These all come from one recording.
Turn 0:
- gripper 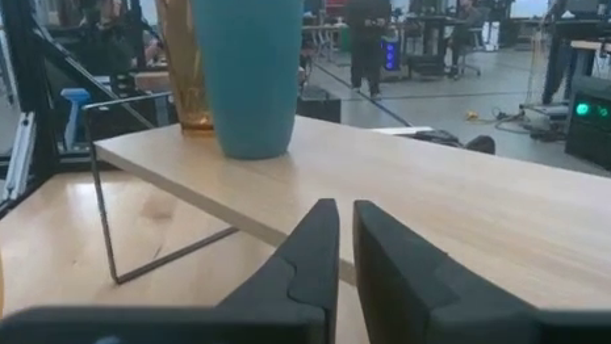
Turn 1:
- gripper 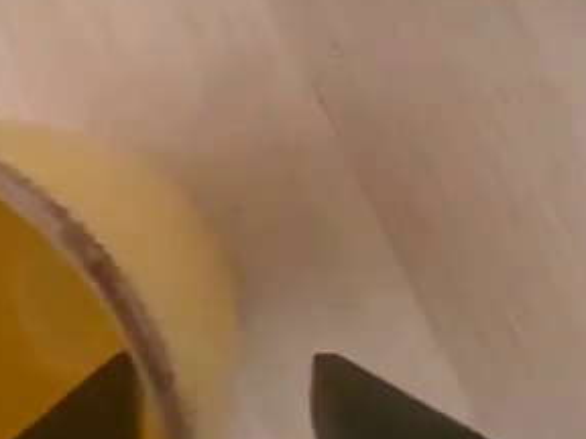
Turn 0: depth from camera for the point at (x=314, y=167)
Approx. 31.2 cm

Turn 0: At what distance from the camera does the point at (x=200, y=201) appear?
Approx. 26.5 cm

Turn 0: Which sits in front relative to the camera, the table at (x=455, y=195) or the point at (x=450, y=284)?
The point at (x=450, y=284)

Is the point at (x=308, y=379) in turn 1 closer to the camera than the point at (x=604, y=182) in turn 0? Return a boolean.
True

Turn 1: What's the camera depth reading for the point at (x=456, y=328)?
Approx. 16.2 cm

